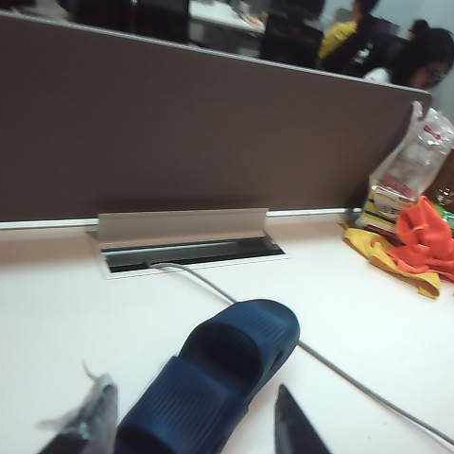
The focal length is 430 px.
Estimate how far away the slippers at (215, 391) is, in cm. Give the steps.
Actual size ≈ 10.6 cm
Endpoints: (172, 358), (244, 414)
Apparent size = √((244 − 172)² + (414 − 358)²) = 91 px
Depth = focal length × actual size ÷ apparent size = 430 × 10.6 ÷ 91 = 50.1 cm
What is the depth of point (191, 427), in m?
0.456
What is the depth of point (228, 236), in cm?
90.9
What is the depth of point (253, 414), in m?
0.562
